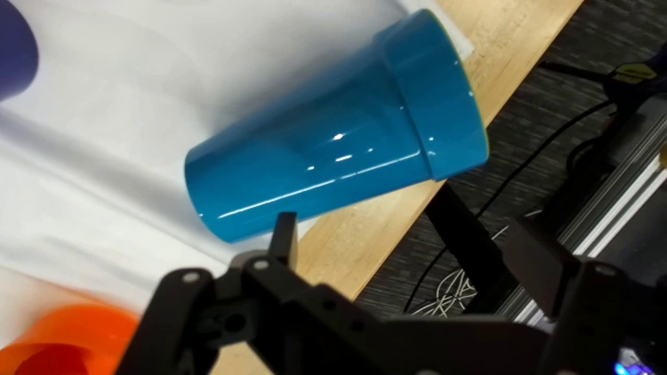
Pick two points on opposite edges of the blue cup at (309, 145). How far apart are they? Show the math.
Actual span: about 15.0 cm
Endpoints: (190, 196), (466, 80)
Span in the image = sqrt((466 - 190)^2 + (196 - 80)^2) = 299 px
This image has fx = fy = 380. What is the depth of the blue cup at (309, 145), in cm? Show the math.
Depth = focal length * actual span / span in the image = 380 * 15.0 / 299 = 19.1 cm
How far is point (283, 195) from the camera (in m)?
0.200
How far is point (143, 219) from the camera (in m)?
0.279
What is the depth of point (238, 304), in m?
0.109
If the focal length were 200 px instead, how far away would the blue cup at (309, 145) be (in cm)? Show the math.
Depth = focal length * actual span / span in the image = 200 * 15.0 / 299 = 10.0 cm
